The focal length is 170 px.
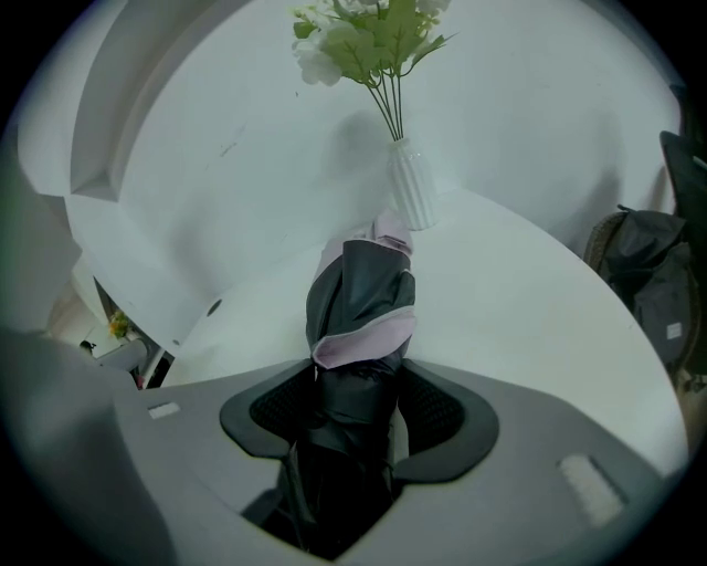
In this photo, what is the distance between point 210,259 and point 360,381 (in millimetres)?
568

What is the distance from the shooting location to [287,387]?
77mm

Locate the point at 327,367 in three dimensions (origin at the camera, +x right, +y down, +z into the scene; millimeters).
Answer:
(-16, 51, 89)

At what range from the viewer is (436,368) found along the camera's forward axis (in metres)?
0.085

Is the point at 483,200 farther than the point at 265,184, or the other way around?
the point at 265,184

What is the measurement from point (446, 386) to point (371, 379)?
0.040 meters

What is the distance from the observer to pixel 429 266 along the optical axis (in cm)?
17.5

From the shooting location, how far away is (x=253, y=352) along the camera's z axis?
0.194 m

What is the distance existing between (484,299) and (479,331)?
31 millimetres

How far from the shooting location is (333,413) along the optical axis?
0.250ft

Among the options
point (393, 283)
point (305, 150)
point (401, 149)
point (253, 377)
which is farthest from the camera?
point (305, 150)

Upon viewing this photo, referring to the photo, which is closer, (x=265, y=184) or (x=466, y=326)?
(x=466, y=326)

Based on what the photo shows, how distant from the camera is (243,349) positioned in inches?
8.09

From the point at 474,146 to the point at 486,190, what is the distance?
0.327 ft

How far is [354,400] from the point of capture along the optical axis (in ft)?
0.259

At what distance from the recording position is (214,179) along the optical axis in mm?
275

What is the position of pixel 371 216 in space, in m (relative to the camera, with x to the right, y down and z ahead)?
(0.036, -0.136, 0.340)

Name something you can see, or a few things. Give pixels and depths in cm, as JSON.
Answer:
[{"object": "umbrella", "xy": [360, 297], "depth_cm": 9.7}]
